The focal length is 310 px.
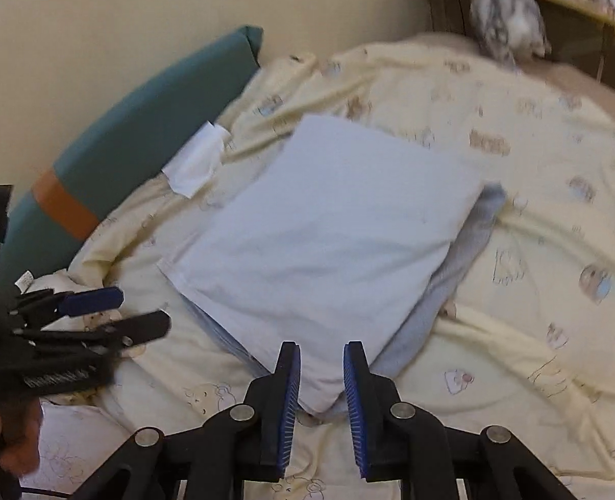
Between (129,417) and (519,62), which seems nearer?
(129,417)

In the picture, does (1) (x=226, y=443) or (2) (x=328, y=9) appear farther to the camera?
(2) (x=328, y=9)

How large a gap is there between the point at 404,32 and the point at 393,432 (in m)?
1.192

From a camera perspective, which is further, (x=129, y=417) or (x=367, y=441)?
(x=129, y=417)

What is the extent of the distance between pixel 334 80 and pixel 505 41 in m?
0.476

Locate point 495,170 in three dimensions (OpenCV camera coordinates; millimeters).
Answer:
(277, -122, 397)

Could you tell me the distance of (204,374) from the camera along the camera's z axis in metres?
0.353

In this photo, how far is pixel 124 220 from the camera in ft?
1.631

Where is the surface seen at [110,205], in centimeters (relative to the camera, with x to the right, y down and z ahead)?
(-37.5, -9.0, 51.1)

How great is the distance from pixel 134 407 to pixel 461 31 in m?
1.680

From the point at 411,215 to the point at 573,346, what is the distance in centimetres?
25.2

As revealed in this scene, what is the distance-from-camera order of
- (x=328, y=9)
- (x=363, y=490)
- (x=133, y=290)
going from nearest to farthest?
(x=363, y=490) → (x=133, y=290) → (x=328, y=9)

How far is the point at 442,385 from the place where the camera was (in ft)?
0.937

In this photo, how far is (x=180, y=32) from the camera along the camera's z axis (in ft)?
1.613

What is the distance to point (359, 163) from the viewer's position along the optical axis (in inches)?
16.03

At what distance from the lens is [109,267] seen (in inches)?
19.25

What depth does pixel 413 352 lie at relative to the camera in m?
0.298

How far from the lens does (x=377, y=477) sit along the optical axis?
0.061 metres

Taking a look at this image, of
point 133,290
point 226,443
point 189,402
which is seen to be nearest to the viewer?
point 226,443

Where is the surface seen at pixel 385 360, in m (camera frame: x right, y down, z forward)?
(0.078, 0.111, 0.296)

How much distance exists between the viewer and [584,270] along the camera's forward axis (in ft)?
0.927

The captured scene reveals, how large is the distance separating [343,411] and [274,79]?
57.7 centimetres

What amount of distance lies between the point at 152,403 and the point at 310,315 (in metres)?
0.243
